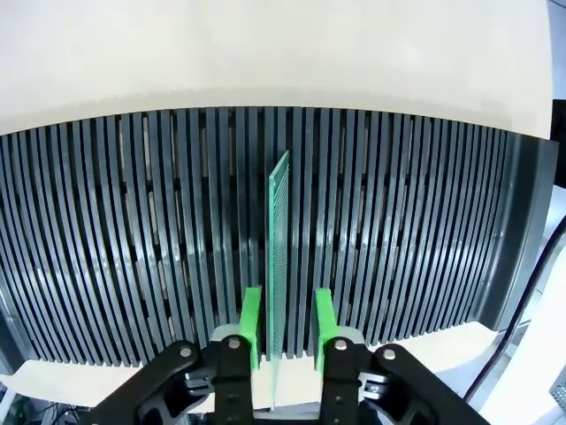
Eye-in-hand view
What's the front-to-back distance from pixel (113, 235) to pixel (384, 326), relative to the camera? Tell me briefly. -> About 6.5cm.
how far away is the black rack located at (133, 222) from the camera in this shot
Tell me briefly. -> Maybe 17.2cm.
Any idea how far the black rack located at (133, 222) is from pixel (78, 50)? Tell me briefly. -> About 11.8cm apart.
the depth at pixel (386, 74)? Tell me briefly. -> Somewhere near 19.0cm.
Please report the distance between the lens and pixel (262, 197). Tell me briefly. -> Approximately 18.5cm.
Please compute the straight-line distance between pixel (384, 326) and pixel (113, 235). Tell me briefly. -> Around 20.9cm, point to point.
